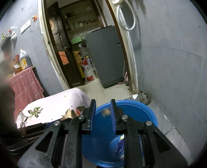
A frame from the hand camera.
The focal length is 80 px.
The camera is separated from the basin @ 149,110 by 8.8 in.
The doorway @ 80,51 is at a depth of 60.1 in.
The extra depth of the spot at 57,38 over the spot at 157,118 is 24.4 in.
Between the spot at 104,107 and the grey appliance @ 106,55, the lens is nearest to the spot at 104,107.
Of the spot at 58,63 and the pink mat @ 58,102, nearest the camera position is the pink mat @ 58,102.
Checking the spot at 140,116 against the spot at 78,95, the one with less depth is the spot at 140,116.
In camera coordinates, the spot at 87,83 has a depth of 63.7 in.
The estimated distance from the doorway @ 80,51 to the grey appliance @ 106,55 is 30.4 in.
